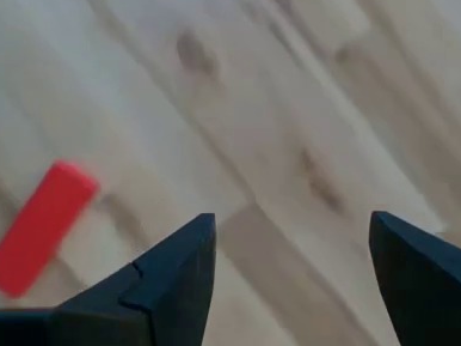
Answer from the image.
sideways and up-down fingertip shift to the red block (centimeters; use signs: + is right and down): [-16.5, 8.8]
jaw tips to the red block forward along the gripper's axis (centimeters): 11.6
